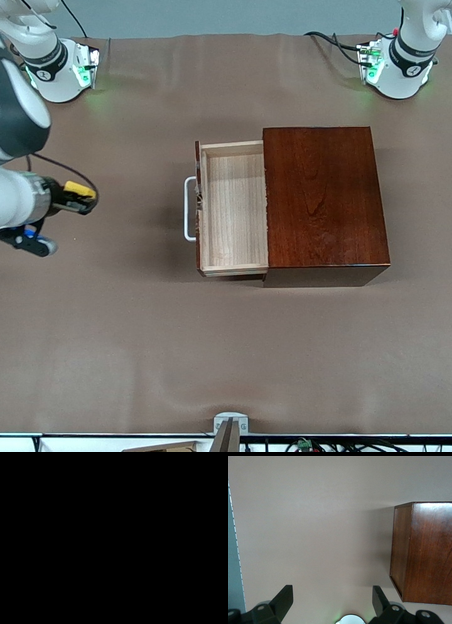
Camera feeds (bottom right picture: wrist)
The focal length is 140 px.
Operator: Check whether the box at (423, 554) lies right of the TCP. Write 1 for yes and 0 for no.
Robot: 1
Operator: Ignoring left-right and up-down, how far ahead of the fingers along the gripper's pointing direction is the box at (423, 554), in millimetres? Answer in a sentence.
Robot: Ignoring sideways offset, the box at (423, 554) is ahead of the fingertips along the gripper's pointing direction by 274mm.
